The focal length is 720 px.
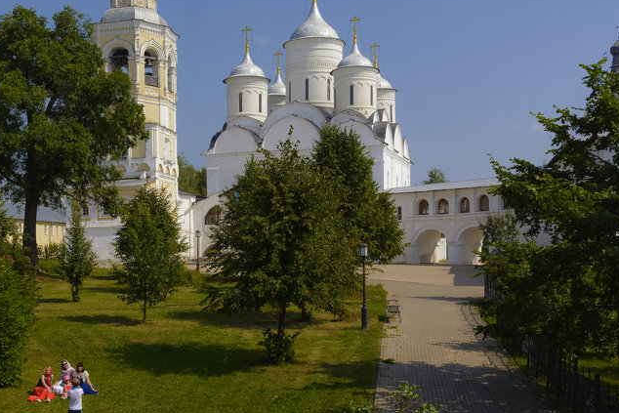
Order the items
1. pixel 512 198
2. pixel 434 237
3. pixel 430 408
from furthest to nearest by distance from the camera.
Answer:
pixel 434 237, pixel 512 198, pixel 430 408

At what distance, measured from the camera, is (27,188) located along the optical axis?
2879 centimetres

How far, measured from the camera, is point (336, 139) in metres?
31.9

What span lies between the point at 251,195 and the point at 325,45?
139 feet

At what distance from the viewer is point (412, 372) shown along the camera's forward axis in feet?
56.9

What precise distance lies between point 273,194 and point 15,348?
7.05 metres

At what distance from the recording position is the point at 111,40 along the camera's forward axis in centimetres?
4197

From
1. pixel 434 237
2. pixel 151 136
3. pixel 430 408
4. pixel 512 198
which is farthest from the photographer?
pixel 434 237

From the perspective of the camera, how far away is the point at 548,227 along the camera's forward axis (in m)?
14.7

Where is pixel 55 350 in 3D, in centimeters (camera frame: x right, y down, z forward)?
(-672, 380, 1835)

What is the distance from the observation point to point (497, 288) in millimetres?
19553

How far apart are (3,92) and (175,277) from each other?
1093 cm

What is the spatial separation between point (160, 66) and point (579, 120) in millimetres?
32281

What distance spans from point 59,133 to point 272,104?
40018 mm

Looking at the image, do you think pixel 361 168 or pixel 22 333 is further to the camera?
pixel 361 168

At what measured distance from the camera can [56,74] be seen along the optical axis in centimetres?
2868

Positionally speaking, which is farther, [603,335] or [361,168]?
[361,168]

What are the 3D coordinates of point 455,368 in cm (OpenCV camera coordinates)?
(343, 388, 1788)

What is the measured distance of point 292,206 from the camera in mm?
17800

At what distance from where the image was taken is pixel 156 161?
4363 centimetres

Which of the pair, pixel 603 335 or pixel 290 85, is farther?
pixel 290 85

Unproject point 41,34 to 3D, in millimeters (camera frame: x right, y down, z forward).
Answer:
(-11352, -7305, 29207)

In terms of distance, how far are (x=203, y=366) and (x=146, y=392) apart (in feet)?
8.72
